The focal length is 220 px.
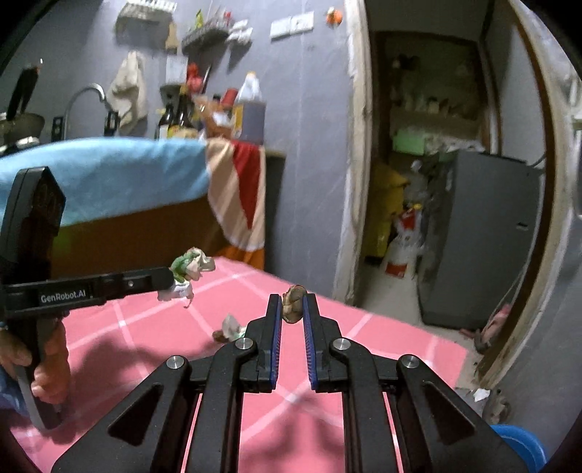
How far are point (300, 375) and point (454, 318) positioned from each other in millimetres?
1046

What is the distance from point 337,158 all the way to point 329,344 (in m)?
0.608

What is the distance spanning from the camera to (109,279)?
105mm

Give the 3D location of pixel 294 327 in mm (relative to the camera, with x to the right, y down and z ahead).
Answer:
(7, 111, 278)

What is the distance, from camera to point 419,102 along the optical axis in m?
1.310

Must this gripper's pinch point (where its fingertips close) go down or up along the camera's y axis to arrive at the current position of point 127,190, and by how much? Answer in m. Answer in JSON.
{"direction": "up", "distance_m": 0.121}

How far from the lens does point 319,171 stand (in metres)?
0.641

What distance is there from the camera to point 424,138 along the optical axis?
136.7 centimetres

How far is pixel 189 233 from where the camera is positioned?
1.460 ft

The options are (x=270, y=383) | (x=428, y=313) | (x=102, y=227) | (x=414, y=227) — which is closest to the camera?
(x=270, y=383)

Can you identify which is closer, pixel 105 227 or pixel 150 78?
pixel 105 227

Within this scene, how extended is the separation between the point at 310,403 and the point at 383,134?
1.833 metres

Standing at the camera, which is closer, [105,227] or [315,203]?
[105,227]

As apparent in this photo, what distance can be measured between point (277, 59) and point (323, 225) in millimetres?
611

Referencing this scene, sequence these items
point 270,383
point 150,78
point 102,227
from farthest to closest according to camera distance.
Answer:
point 150,78 → point 102,227 → point 270,383

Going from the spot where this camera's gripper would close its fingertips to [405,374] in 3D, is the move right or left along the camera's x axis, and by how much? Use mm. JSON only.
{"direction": "right", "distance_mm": 38}

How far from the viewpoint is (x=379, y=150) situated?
155.8 centimetres

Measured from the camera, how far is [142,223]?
0.336 meters

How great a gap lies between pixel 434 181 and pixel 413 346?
4.199 ft

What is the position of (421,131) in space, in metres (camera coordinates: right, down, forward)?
(1.054, -0.883, 1.383)

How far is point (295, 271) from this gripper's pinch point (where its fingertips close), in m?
0.654

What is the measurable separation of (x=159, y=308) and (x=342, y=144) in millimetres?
590

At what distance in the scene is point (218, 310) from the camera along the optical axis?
0.956 feet

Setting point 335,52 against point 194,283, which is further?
point 335,52

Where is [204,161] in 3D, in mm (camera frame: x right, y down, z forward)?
(-175, -169, 419)

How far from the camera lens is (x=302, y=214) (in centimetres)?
70.8

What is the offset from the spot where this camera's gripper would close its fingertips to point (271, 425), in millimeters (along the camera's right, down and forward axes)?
(-15, 119, 13)
